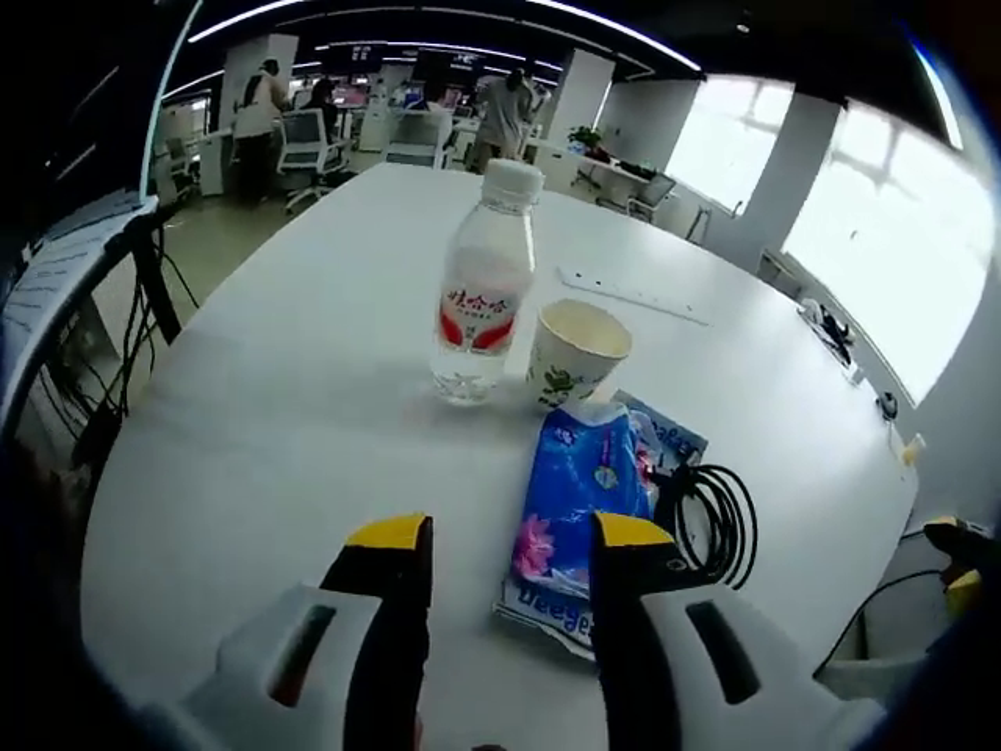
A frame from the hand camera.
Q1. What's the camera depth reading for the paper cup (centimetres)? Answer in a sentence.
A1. The photo places the paper cup at a depth of 24.8 centimeters.

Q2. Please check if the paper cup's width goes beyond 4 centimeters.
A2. Yes

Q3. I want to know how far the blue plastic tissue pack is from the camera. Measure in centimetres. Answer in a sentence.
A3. Relative to the camera, the blue plastic tissue pack sits at a depth of 21.7 centimeters.

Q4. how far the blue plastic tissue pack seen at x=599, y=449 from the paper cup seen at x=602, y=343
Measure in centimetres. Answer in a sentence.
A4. Measured in 3D, the distance from the blue plastic tissue pack seen at x=599, y=449 to the paper cup seen at x=602, y=343 is 8.2 centimeters.

